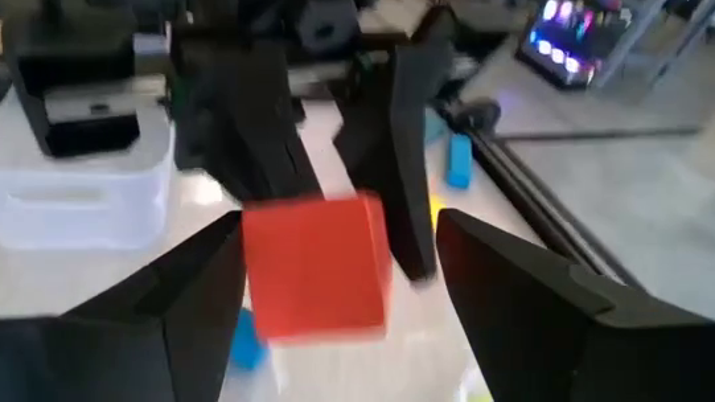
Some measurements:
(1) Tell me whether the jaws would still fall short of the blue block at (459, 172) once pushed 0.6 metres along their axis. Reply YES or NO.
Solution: NO.
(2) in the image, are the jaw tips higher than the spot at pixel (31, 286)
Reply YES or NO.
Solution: YES.
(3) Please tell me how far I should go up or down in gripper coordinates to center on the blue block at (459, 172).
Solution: Down by 0.107 metres.
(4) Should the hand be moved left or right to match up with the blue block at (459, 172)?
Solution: right
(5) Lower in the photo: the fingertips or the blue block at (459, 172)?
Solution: The fingertips.
